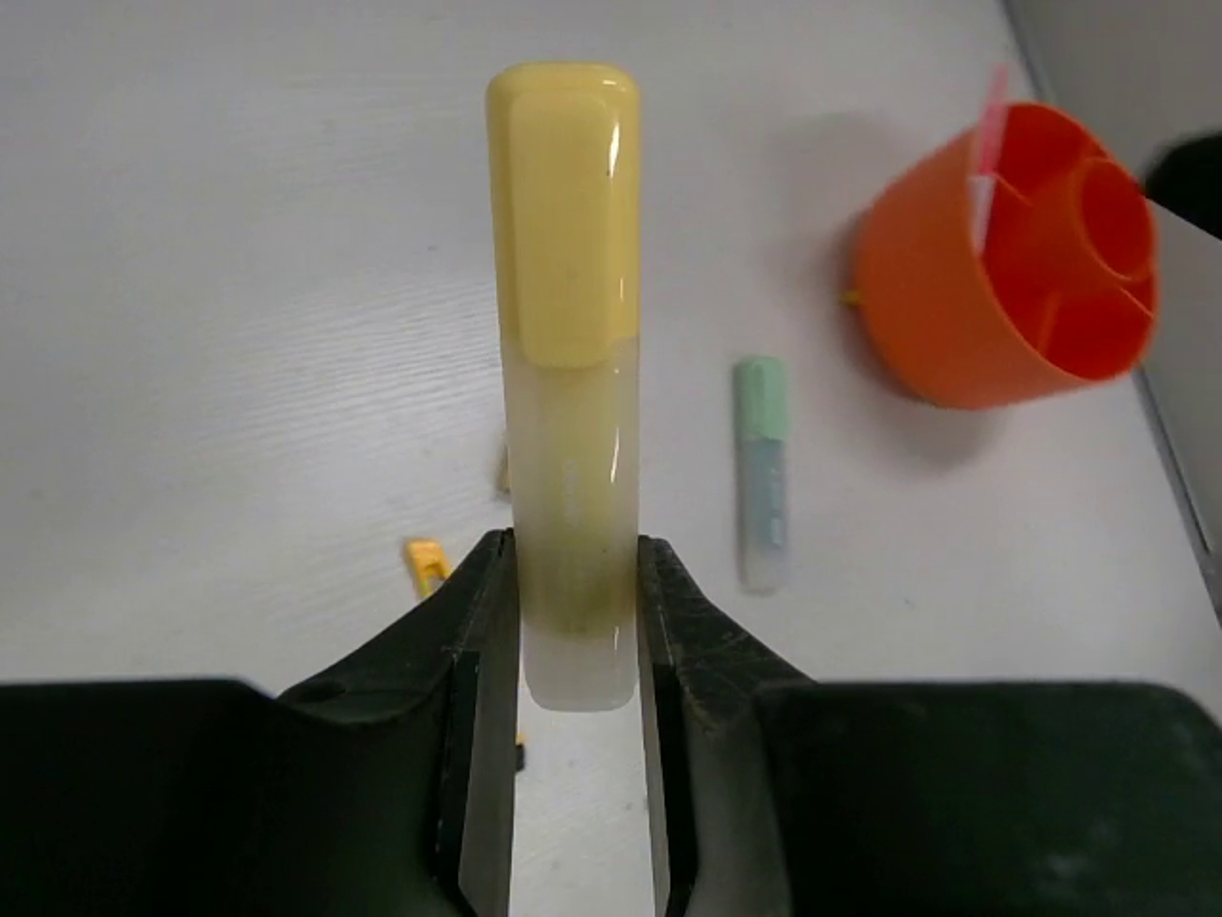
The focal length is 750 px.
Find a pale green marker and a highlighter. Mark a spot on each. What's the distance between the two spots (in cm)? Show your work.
Pale green marker: pixel (760, 411), depth ≈ 37.7 cm
Highlighter: pixel (562, 119), depth ≈ 10.8 cm
Gap across the image ≈ 8.4 cm
Depth gap = 37.7 − 10.8 = 26.9 cm
Total distance = √(gap across the image² + depth gap²) = √(8.4² + 26.9²) = 28.2 cm
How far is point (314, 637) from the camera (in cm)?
28.3
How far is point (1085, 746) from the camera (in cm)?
3.2
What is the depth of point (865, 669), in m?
0.396
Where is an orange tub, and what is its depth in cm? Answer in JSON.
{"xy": [1041, 314], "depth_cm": 36.7}
